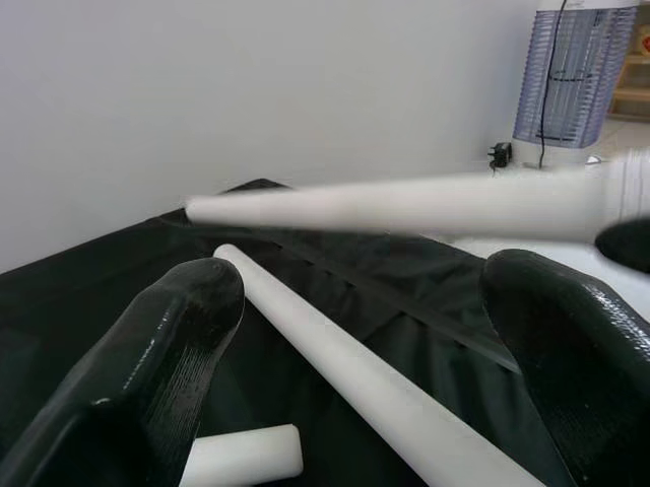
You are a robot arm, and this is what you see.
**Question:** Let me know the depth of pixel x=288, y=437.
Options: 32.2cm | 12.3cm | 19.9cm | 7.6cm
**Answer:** 19.9cm

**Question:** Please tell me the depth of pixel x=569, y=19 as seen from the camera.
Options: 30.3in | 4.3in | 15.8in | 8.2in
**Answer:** 30.3in

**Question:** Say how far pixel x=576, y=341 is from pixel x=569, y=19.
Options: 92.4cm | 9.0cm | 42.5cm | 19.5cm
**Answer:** 92.4cm

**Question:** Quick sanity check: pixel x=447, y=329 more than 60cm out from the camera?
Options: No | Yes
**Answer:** No

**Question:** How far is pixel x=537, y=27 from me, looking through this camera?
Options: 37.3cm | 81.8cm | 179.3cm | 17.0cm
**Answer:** 81.8cm

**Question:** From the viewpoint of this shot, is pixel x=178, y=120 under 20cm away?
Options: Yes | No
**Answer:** No

